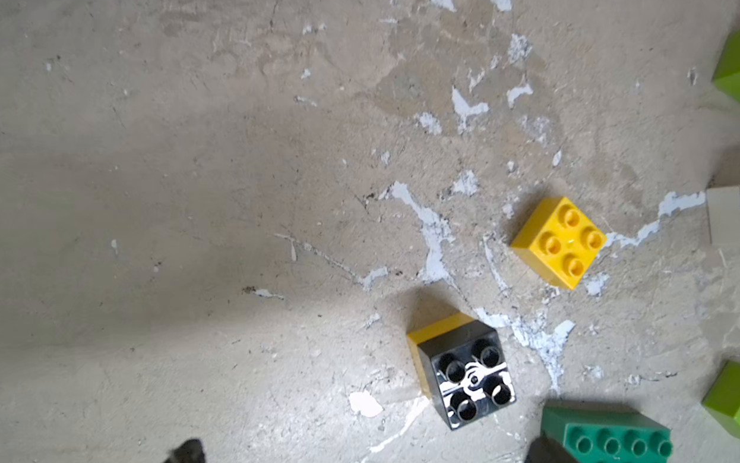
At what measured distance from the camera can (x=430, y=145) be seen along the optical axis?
20.6cm

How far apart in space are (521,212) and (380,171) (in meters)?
0.080

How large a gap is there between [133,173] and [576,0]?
243 mm

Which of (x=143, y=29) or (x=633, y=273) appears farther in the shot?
(x=633, y=273)

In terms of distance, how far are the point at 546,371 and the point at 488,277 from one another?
6.0 cm

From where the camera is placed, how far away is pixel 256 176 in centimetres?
19.1

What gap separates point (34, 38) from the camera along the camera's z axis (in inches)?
6.89

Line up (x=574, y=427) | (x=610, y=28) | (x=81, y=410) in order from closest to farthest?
(x=81, y=410), (x=574, y=427), (x=610, y=28)

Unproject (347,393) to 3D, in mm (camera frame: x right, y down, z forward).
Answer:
(-11, 76, 199)

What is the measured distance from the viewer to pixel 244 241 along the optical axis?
0.624 ft

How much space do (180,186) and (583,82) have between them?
0.710 ft

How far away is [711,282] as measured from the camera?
9.33 inches

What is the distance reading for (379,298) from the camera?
0.202 m

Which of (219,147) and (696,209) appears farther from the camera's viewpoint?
(696,209)

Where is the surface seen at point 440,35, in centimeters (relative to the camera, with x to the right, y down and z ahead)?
(3.7, -9.5, 20.7)

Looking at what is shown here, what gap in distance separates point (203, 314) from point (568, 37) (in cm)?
23.3

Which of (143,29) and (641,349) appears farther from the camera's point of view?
(641,349)

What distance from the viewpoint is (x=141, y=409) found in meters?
0.182

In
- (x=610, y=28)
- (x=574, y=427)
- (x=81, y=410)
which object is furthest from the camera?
(x=610, y=28)

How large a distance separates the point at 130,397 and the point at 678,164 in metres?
0.313

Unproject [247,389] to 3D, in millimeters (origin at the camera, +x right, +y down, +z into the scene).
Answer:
(-59, 71, 190)

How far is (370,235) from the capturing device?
20.1 centimetres

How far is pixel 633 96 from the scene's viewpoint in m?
0.227
